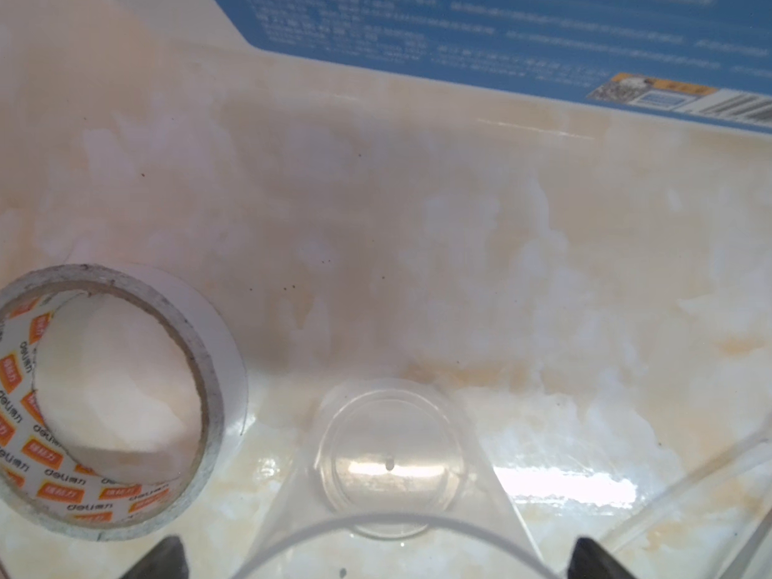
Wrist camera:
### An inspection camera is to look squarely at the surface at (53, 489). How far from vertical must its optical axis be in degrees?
89

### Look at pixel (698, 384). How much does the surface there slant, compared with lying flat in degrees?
0

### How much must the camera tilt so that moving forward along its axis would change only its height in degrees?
4

